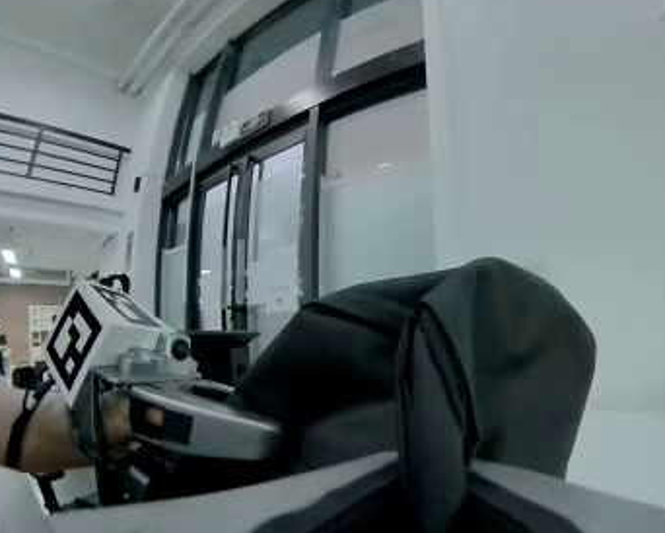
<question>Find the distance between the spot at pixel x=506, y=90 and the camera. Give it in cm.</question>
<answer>About 99.7 centimetres</answer>
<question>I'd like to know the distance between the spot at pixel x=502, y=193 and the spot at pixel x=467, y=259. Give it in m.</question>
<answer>About 0.284 metres</answer>
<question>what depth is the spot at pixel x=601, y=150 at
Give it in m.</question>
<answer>About 0.750 metres</answer>
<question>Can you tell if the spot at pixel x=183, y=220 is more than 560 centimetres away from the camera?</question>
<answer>No</answer>
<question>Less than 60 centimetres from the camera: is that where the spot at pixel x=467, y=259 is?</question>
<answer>No</answer>
